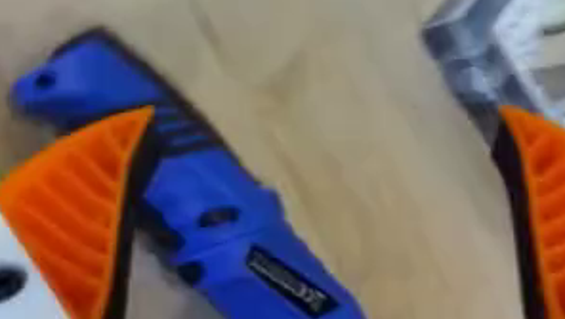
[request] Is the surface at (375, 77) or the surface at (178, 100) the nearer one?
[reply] The surface at (178, 100).
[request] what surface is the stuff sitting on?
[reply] It's on a light tan, wood-look surface.
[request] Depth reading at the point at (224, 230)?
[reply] 27.7 cm.
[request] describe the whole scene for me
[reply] A blue and black handheld tool with a dark label lies diagonally on a light wood-look surface. Two orange ribbed gripper fingers with black edges reach in from the left and right. A grey metallic-looking object is partly visible at the top right, and the image is a bit blurry.
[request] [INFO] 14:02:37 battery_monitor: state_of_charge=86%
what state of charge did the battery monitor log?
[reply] It logged 86%.
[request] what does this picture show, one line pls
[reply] A wrist camera view of a blue and black handheld tool between two orange gripper fingers, with part of a grey object at the top right.
